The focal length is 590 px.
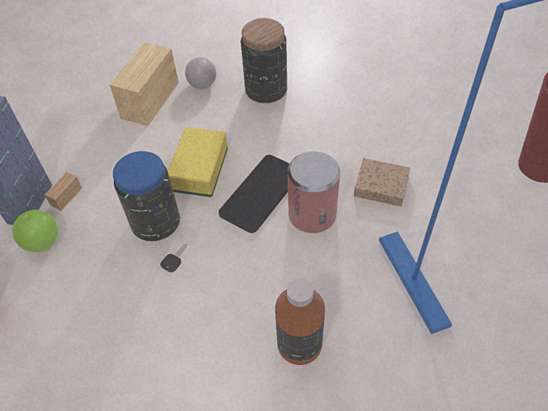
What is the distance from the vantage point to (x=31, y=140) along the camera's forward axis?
1.03 m

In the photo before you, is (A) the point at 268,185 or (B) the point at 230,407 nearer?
(B) the point at 230,407

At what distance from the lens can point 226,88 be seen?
1.09 meters

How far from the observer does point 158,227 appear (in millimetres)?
866

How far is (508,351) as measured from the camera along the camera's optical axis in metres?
0.78

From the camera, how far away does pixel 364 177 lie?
36.62 inches

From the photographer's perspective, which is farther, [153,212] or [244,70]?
[244,70]

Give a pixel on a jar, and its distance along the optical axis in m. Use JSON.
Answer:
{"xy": [146, 195], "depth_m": 0.808}

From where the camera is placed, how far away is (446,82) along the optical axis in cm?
108.4

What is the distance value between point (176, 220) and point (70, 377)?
0.863 feet

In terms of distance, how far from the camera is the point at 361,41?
1.16m

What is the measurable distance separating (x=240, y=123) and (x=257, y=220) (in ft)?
0.71

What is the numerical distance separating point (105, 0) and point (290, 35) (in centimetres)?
41.5

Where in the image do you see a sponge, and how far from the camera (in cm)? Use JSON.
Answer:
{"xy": [198, 162], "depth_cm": 93.6}

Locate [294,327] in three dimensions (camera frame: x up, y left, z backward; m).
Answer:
(-0.142, -0.024, -0.690)

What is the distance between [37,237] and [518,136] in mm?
782

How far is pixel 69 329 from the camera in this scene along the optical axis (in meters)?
0.82

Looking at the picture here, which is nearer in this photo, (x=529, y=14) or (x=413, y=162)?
(x=413, y=162)

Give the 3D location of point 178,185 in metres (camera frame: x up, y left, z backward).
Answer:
(0.031, 0.150, -0.935)

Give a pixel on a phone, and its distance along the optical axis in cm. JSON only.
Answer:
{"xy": [257, 194], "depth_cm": 93.4}

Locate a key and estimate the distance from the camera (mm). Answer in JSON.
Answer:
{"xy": [172, 260], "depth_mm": 873}
